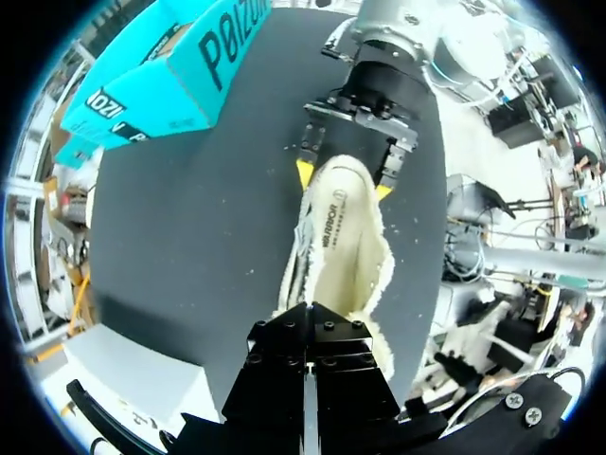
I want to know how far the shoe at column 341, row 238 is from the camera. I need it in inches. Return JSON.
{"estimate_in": 9.1}
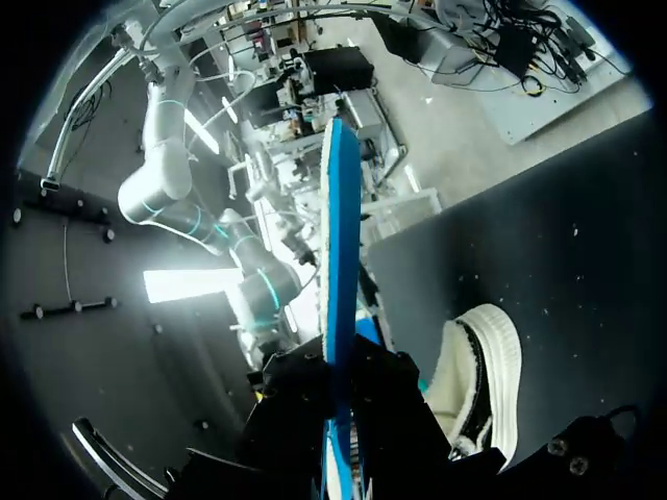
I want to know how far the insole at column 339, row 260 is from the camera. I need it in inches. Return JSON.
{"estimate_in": 3.0}
